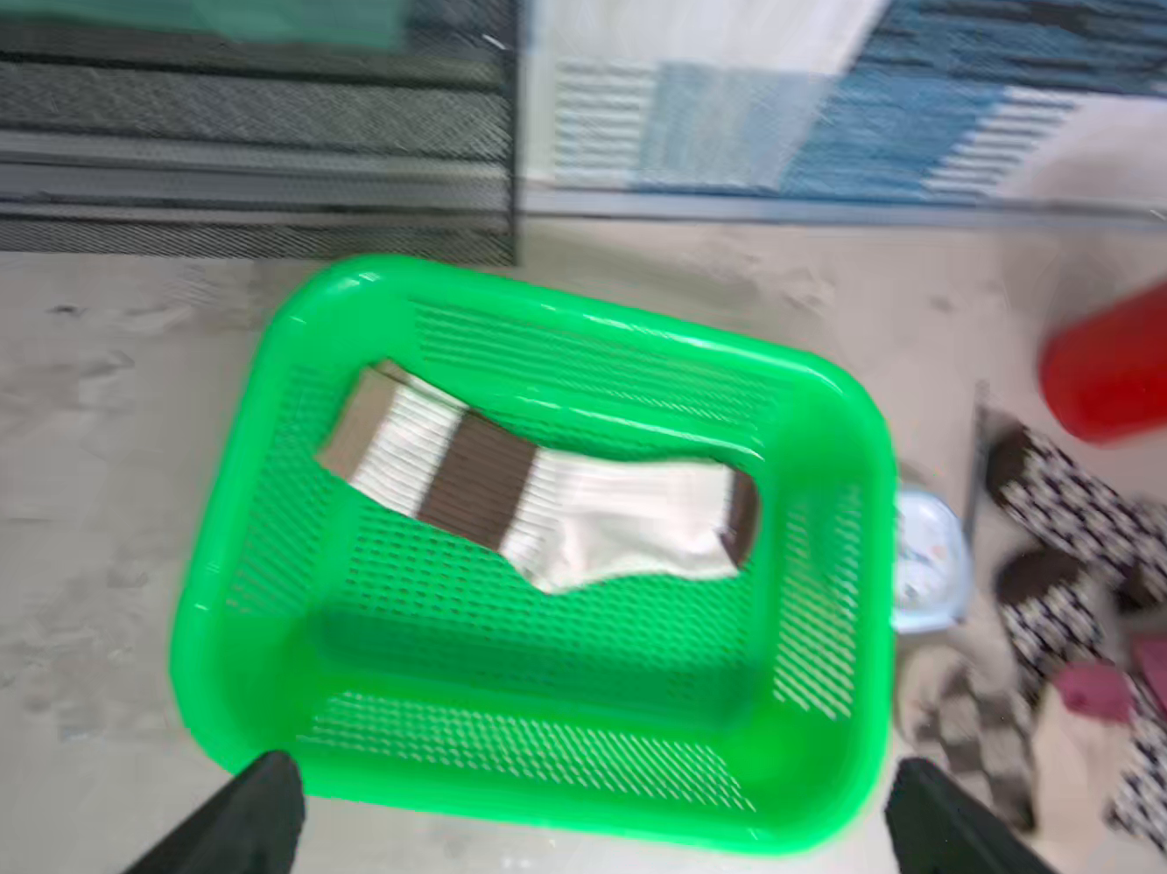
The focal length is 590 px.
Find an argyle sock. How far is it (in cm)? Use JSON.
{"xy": [583, 521], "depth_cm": 39.4}
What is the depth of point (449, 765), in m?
0.298
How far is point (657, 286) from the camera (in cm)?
46.3
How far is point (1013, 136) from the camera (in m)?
0.474
